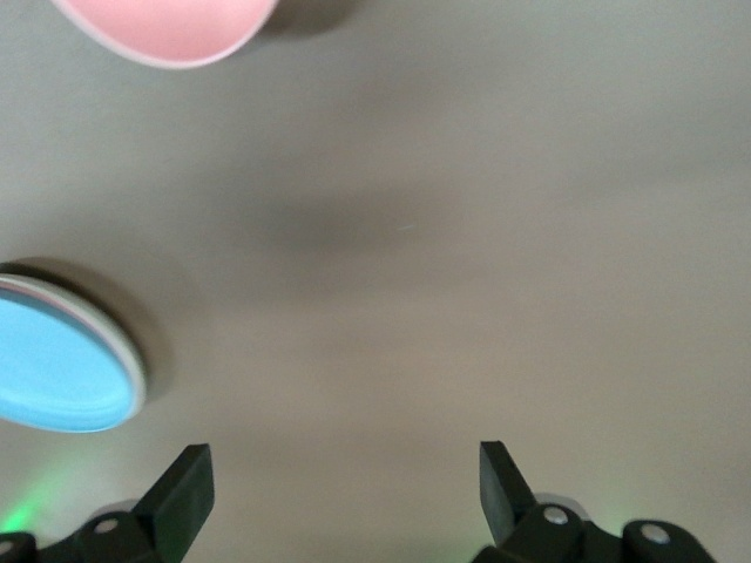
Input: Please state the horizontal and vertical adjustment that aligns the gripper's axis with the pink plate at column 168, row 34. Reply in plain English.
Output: Needs 10.5 centimetres left and 18.7 centimetres up to point at the pink plate.
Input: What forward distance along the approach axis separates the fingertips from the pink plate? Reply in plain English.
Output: 11.1 centimetres from the fingertips.
